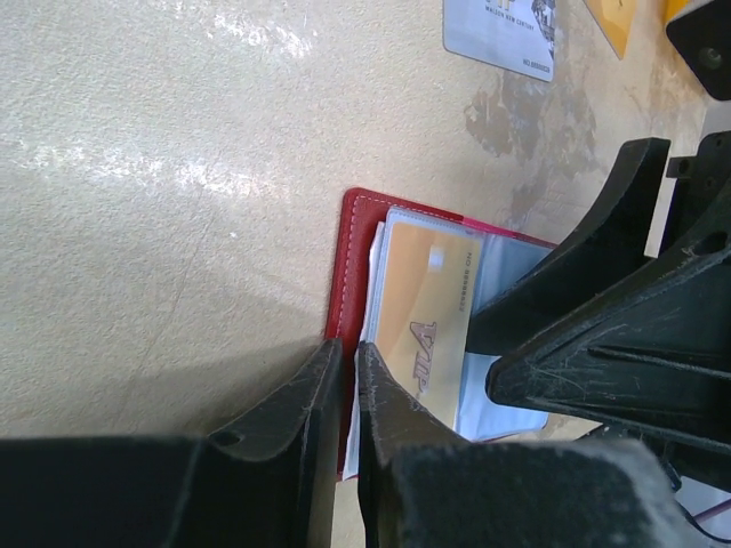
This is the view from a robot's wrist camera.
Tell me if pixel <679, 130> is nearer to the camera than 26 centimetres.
no

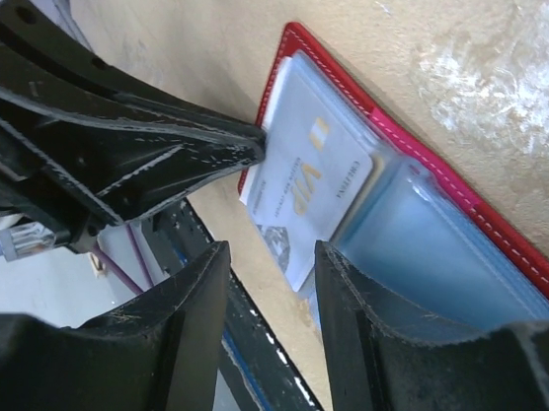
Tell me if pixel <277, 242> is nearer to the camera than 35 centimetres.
yes

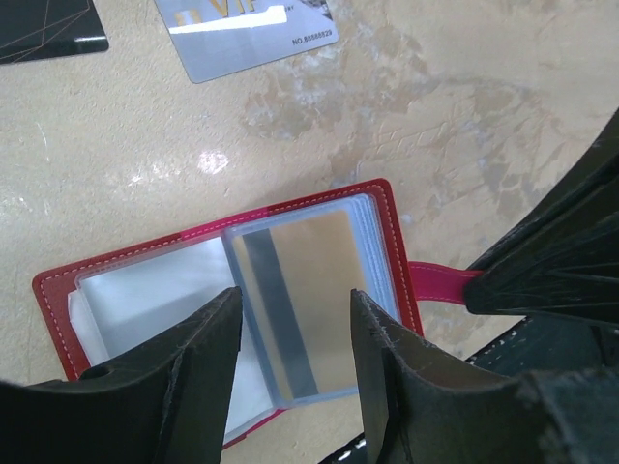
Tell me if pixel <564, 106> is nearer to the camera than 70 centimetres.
yes

